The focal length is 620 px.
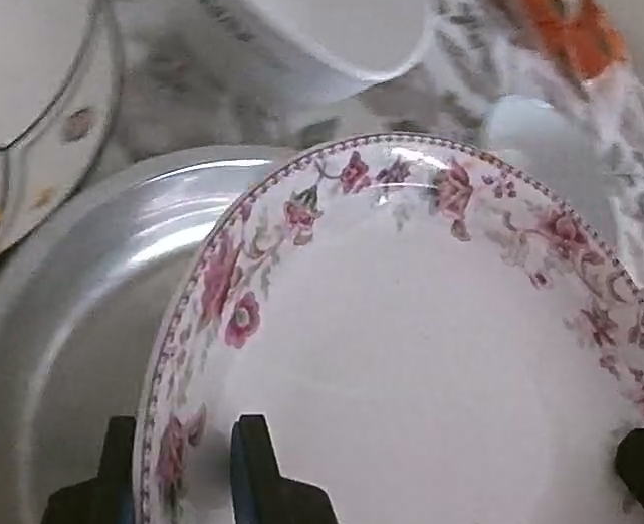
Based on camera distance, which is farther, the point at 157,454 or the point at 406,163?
the point at 406,163

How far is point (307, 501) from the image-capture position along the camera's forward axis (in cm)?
9.5

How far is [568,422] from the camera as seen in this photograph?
194mm

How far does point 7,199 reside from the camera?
7.75 inches

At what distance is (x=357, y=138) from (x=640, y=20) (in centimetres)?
56.0

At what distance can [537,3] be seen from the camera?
40.9 centimetres

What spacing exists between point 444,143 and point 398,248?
33 mm

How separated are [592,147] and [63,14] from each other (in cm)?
38.5

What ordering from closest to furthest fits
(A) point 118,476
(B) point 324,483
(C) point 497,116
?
(A) point 118,476 → (B) point 324,483 → (C) point 497,116

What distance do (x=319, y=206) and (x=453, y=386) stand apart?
67 mm

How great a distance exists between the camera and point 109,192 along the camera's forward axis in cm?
19.1

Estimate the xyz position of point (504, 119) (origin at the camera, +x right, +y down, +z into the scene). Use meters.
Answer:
(0.098, -0.073, 0.307)

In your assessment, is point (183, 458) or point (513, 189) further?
point (513, 189)

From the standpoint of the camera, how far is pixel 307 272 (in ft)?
0.52

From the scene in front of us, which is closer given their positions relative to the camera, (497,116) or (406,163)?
(406,163)

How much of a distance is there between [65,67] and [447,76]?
0.23 meters

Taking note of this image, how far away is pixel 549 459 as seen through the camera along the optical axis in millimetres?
187

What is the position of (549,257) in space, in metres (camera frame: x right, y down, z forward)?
(0.077, -0.002, 0.197)

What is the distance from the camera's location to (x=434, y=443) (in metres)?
0.17

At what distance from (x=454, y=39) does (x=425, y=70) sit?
0.166 feet

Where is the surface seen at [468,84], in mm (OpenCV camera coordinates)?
(96, -110, 372)

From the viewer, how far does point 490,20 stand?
0.42 metres

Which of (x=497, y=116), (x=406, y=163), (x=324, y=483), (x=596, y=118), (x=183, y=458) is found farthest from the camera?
(x=596, y=118)
